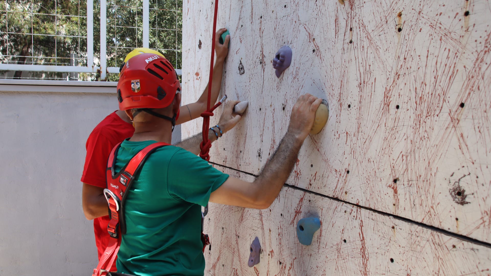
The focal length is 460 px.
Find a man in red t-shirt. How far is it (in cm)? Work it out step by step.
Position in the image: (122, 132)
Endpoints: (82, 207), (226, 30)
Apparent size = sqrt((226 - 82)**2 + (207 - 30)**2) = 228 px
Real size ~ 106.6 cm
Depth = focal length * real size / apparent size = 460 * 106.6 / 228 = 215.1 cm
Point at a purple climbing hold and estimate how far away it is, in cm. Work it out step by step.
Position in the image: (282, 60)
Endpoints: (276, 76), (287, 46)
Apparent size = sqrt((287 - 276)**2 + (76 - 46)**2) = 32 px
Real size ~ 13.8 cm
Depth = focal length * real size / apparent size = 460 * 13.8 / 32 = 198.4 cm
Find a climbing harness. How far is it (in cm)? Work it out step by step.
Position in the image: (119, 201)
Endpoints: (101, 275), (148, 145)
Apparent size = sqrt((148 - 101)**2 + (275 - 145)**2) = 138 px
Real size ~ 53.5 cm
Depth = focal length * real size / apparent size = 460 * 53.5 / 138 = 178.3 cm
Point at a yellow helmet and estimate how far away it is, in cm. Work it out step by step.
Position in the image: (137, 53)
Endpoints: (119, 67), (158, 51)
Apparent size = sqrt((158 - 119)**2 + (67 - 51)**2) = 42 px
Real size ~ 21.3 cm
Depth = focal length * real size / apparent size = 460 * 21.3 / 42 = 233.3 cm
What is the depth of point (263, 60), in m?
2.180
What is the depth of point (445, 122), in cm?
141.9
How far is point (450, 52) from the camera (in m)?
1.406
